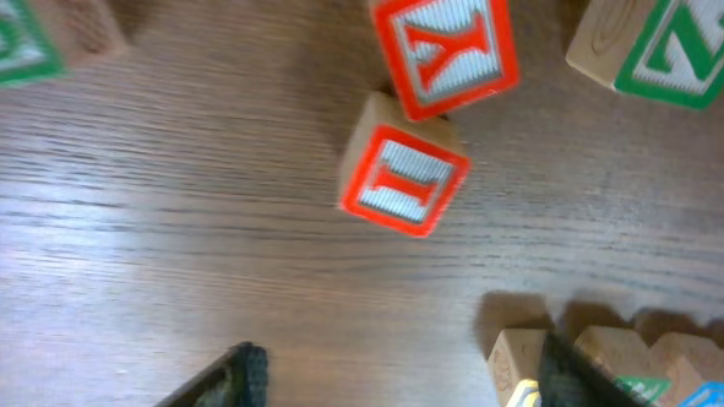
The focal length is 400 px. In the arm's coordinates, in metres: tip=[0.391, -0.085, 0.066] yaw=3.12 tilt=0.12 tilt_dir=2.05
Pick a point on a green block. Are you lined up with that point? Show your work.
Green block: pixel (700, 32)
Going straight down, the gripper lands at: (376, 209)
Error right in the image ≈ 0.079 m
Error up in the image ≈ 0.069 m
Image right, in the arm's axes = (cos(yaw), sin(yaw)) = (cos(3.12), sin(3.12)) = (-1.000, 0.022)
Image up, in the arm's axes = (-sin(yaw), cos(yaw)) = (-0.022, -1.000)
Move = error right × image right + error up × image up = 0.079 × (-1.000, 0.022) + 0.069 × (-0.022, -1.000) = (-0.081, -0.067) m
New position = tip + move = (0.391, -0.085) + (-0.081, -0.067) = (0.310, -0.152) m
Length of the move = √((-0.081)² + (-0.067)²) = 0.105 m
Lined up (within 0.02 m)? 0.105 ≥ 0.02, so no
